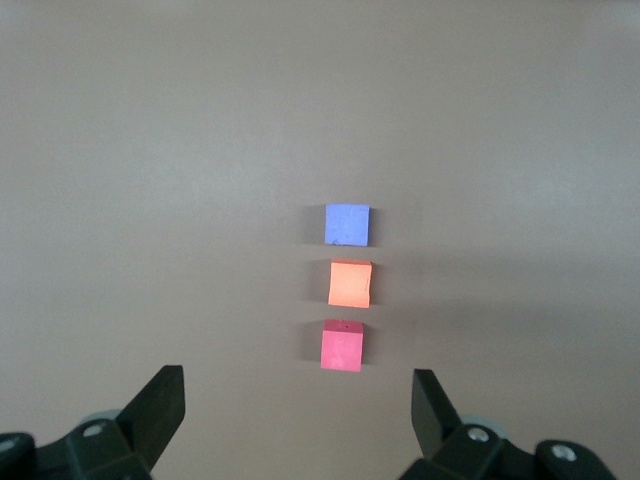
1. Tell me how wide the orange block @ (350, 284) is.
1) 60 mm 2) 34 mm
1
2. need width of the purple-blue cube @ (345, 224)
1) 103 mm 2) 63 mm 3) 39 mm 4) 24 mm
2
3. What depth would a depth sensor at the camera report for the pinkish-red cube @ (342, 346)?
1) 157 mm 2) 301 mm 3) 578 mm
3
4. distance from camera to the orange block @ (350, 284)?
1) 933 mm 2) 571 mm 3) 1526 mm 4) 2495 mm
2
